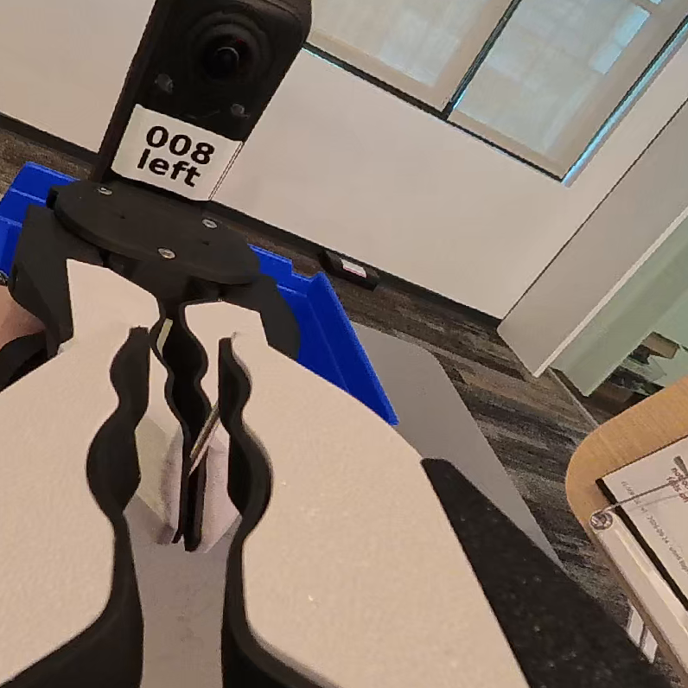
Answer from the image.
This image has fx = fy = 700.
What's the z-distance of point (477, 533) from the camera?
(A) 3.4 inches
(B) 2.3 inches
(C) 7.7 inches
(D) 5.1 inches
A
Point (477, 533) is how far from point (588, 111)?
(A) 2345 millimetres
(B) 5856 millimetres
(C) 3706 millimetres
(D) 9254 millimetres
C
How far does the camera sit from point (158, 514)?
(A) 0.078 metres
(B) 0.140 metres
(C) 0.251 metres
B
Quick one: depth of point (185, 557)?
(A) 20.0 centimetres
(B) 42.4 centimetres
B
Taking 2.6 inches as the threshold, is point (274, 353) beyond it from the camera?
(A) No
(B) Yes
B
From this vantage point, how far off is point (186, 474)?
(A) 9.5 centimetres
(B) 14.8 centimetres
B
